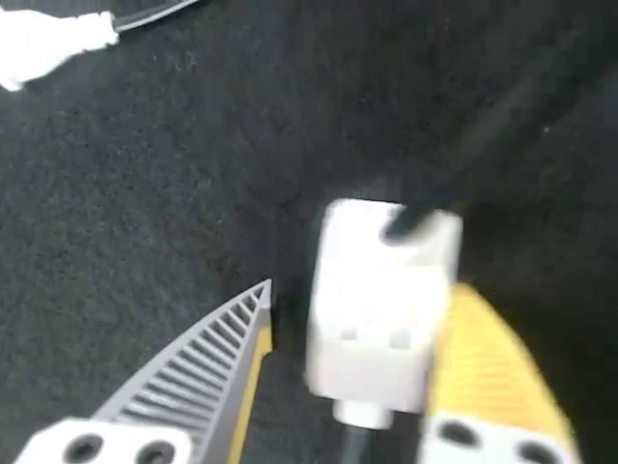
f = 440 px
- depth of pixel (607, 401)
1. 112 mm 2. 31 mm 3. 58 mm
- 1.
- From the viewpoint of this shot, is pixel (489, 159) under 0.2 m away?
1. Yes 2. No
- 1.
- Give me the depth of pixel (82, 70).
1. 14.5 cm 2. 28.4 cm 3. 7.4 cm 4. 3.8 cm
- 1.
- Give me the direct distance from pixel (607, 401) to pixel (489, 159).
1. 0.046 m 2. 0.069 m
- 2.
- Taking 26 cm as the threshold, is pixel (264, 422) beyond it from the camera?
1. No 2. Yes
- 1.
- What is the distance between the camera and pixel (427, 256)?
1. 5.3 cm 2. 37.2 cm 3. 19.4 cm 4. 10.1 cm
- 4.
